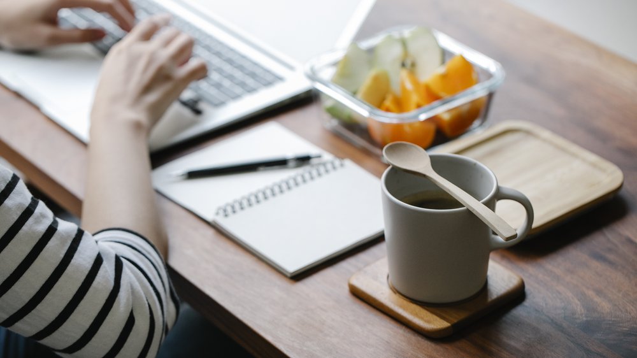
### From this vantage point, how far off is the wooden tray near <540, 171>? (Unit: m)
~0.896 m

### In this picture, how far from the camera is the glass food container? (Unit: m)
~0.917 m

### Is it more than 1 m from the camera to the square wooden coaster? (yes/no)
no

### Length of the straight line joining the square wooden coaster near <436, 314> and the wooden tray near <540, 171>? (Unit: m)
~0.193 m

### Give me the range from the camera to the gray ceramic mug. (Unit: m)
~0.732 m

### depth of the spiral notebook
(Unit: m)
~0.892 m

